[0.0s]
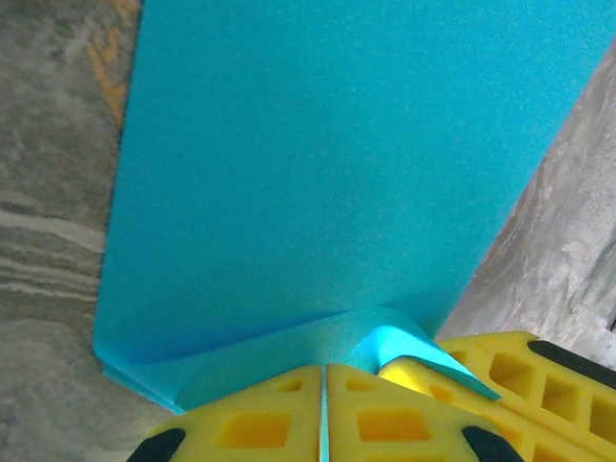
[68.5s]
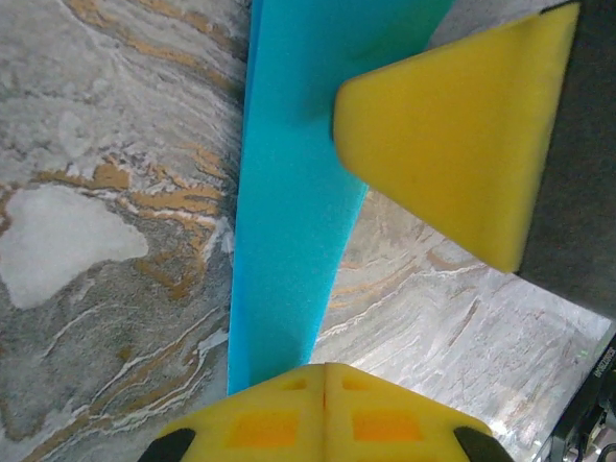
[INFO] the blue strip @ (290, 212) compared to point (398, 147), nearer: point (398, 147)
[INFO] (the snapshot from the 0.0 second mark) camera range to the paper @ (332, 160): 6.5 cm
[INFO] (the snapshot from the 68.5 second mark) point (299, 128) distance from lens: 8.5 cm
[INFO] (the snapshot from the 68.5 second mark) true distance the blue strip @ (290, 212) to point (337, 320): 4.0 cm
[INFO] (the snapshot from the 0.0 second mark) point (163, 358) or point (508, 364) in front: point (163, 358)
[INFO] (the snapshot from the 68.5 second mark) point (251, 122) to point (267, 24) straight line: 1.8 cm
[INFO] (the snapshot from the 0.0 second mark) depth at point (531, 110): 9.6 cm
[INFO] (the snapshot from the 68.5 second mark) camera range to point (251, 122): 7.8 cm
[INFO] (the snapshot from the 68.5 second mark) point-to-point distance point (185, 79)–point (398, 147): 3.8 cm
